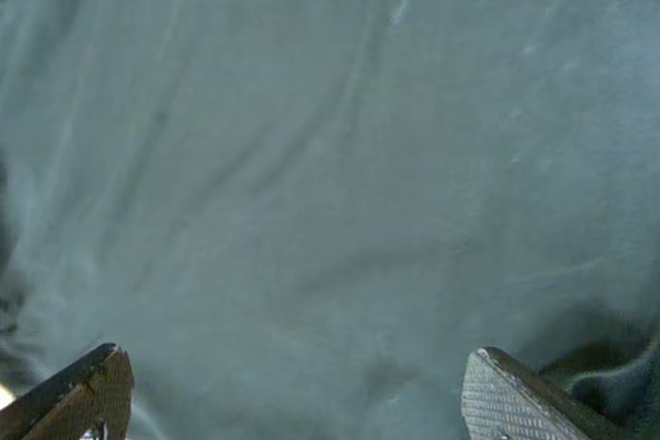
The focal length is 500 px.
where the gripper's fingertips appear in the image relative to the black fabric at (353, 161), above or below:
Below.
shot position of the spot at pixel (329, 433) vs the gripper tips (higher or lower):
Lower.
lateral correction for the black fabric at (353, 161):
Right.
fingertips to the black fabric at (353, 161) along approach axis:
151mm.
